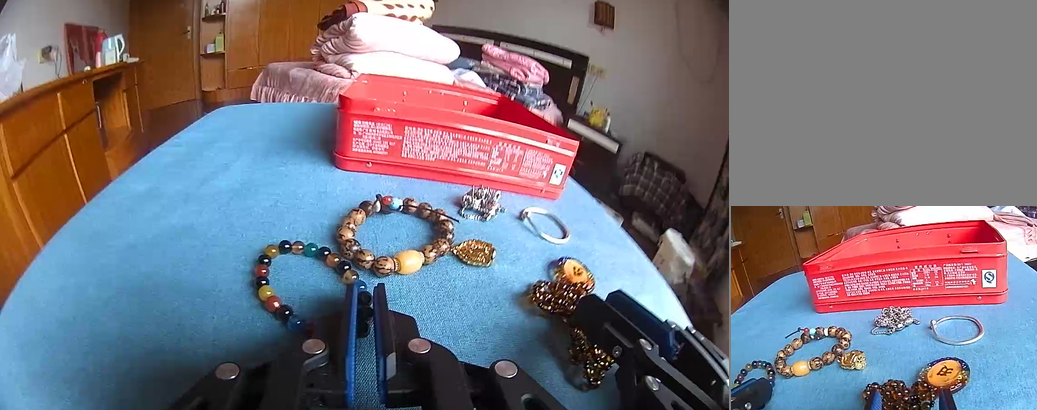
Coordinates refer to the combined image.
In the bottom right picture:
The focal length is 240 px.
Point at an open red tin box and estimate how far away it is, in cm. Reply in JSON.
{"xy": [909, 277], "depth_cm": 25.3}
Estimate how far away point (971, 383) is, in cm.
15.7
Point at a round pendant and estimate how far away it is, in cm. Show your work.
Location: (945, 374)
Edges: (924, 367), (969, 378)
Span in the image = √((969 - 924)² + (378 - 367)²) = 46 px
True span ≈ 3.2 cm
Distance = focal length · true span / span in the image = 240 · 3.2 / 46 = 16.7 cm
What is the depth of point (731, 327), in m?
0.33
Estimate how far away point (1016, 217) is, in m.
1.30
